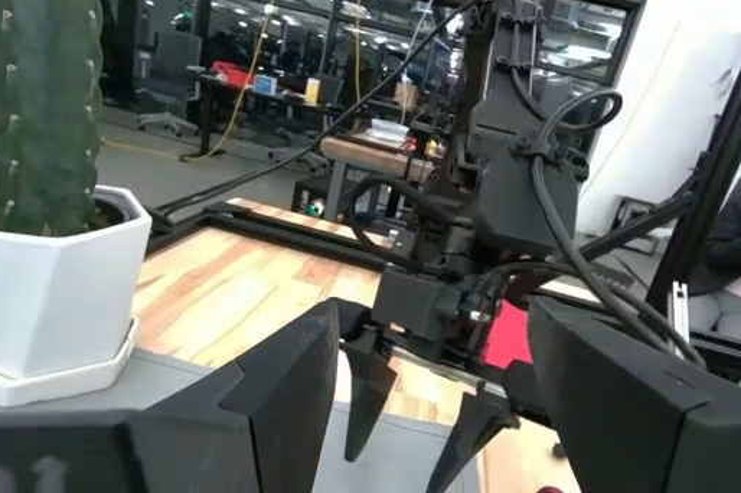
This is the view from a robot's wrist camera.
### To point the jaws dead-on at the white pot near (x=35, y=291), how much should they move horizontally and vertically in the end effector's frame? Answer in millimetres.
Left 249 millimetres / down 85 millimetres.

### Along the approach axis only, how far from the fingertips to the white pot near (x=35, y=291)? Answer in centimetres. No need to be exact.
18 centimetres.

